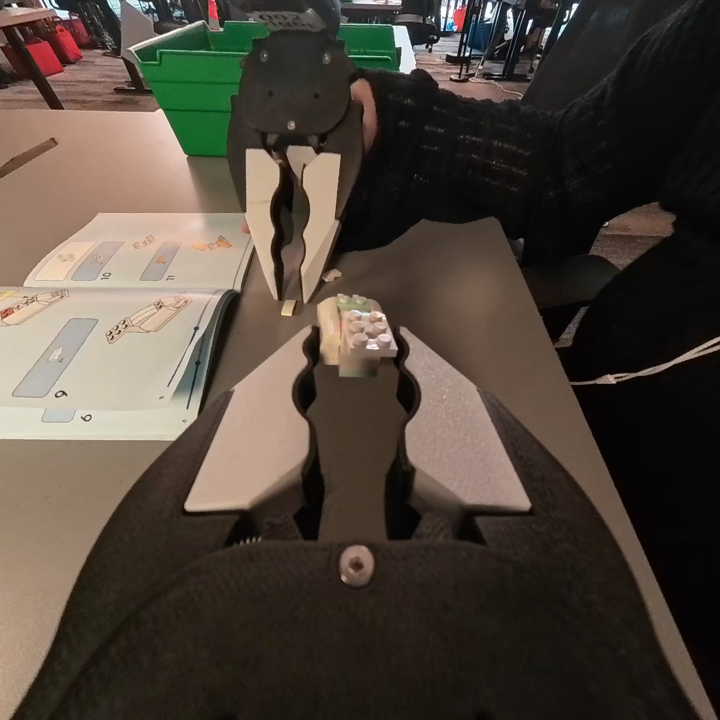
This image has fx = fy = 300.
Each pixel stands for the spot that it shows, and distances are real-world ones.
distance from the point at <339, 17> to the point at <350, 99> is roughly 50 millimetres
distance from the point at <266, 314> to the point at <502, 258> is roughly 217 millimetres
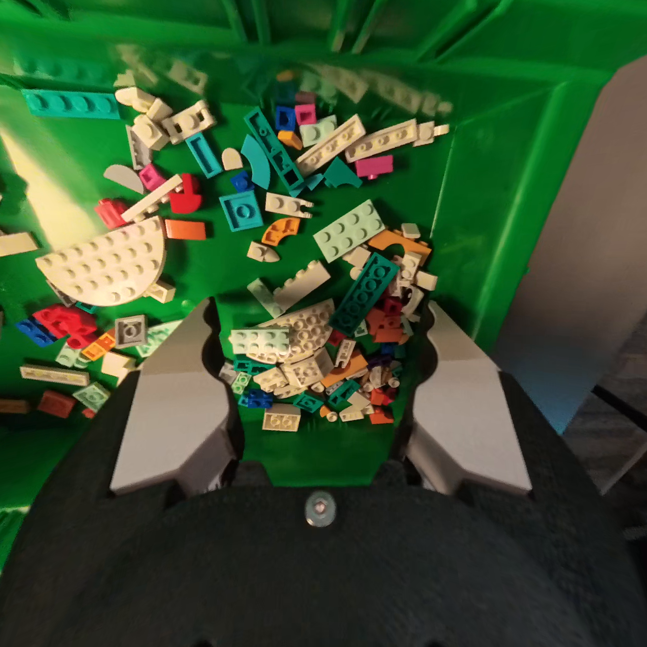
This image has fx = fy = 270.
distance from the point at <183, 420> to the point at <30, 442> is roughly 187 millimetres
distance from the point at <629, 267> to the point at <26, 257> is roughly 338 millimetres
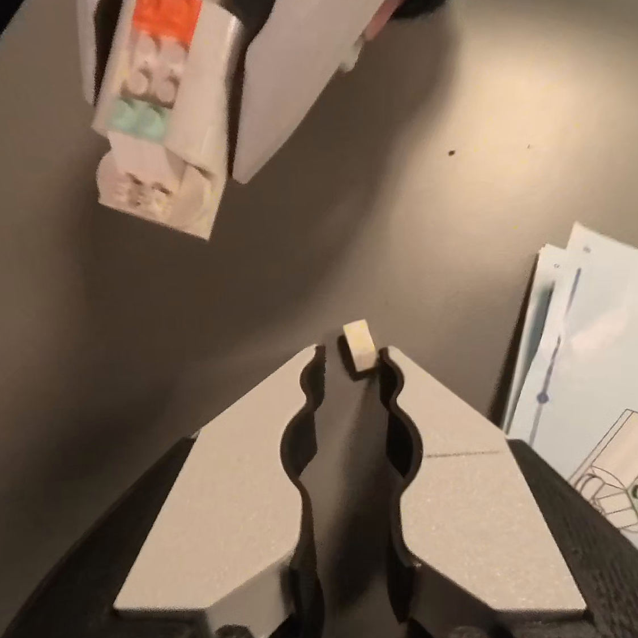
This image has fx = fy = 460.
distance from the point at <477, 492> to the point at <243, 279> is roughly 117 millimetres
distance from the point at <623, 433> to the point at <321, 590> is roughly 98 millimetres
